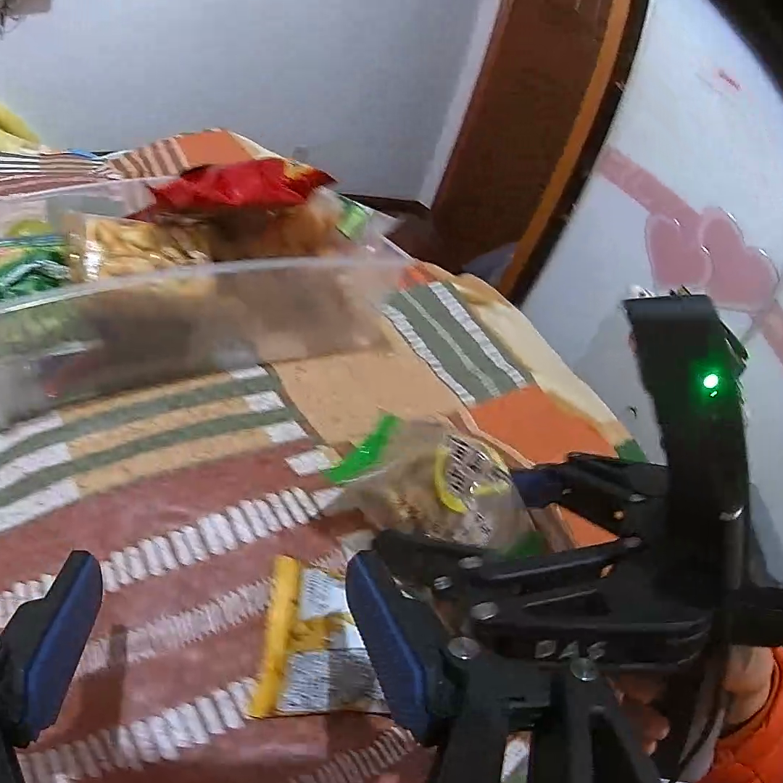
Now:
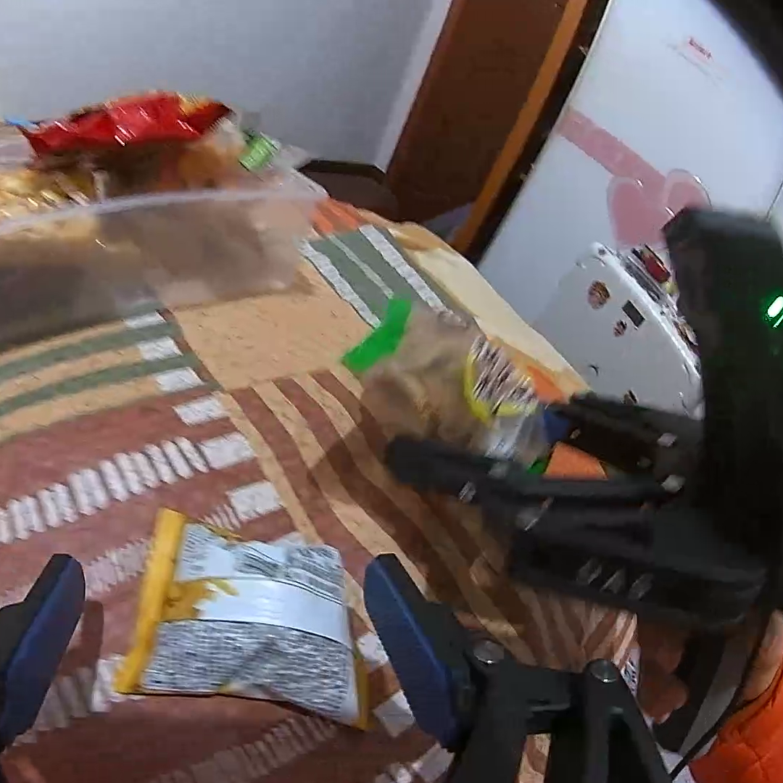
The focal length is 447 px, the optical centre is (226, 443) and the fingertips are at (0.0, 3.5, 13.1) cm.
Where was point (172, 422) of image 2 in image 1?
[286, 472]
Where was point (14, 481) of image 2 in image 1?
[142, 522]
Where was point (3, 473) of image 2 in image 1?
[131, 513]
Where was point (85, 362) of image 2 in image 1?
[198, 411]
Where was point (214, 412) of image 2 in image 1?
[321, 465]
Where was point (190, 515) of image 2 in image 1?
[305, 560]
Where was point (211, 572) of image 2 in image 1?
[334, 609]
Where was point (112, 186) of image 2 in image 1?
[215, 241]
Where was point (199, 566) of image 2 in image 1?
[322, 604]
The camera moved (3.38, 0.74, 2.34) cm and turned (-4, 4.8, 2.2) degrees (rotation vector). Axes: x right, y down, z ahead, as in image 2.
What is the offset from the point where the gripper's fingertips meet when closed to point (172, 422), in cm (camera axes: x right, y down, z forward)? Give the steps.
In image 1: (286, 472)
Lens distortion: small
Corrected for the turn = (286, 472) rotated by (4, -4.8, -2.2) degrees = (249, 439)
Disparity in x = 249 - 172 = 77 px
Pixels from centre = 249 - 226 = 23 px
Depth = (focal length · move right - pixels from centre · move ahead) / disparity = (447 · 3.38 - 23 · 2.34) / 77 = (1510.86 - 53.82) / 77 = 1457.04 / 77 = 18.9 cm
Right of the camera = (x - centre x) · depth / focal length = (172 - 226) · 18.9 / 447 = -2.3 cm
Down from the camera = (y - centre y) · depth / focal length = (422 - 443) · 18.9 / 447 = -0.9 cm
Offset = (right, down, depth) - fingertips = (-2.3, -0.9, 18.9) - (0.0, 3.5, 13.1) = (-2.3, -4.4, 5.8) cm
Between the fingers? no
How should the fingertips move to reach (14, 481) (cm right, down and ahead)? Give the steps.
In image 1: (142, 522)
Lens distortion: too large to triangulate
Depth ≈ 16.3 cm
Right of the camera ≈ -8.5 cm
Down from the camera ≈ 1.5 cm
Offset = (right, down, depth) - fingertips = (-8.5, 1.5, 16.3) - (0.0, 3.5, 13.1) = (-8.5, -2.0, 3.2) cm
Between the fingers? no
